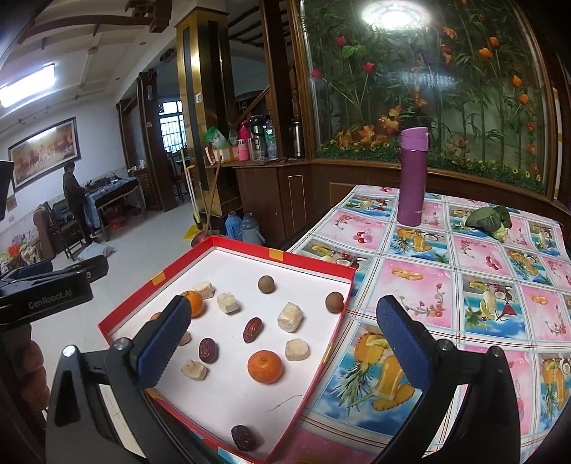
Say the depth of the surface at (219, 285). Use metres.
It's 0.312 metres away.

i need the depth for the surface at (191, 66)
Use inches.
Somewhere near 62.4 inches.

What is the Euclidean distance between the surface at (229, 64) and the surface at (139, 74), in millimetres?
It's about 2056 millimetres.

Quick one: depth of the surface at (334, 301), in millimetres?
It's 254 millimetres away.

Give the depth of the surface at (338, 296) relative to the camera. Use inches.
10.1 inches, roughly.

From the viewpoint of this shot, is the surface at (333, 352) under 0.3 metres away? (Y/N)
Y

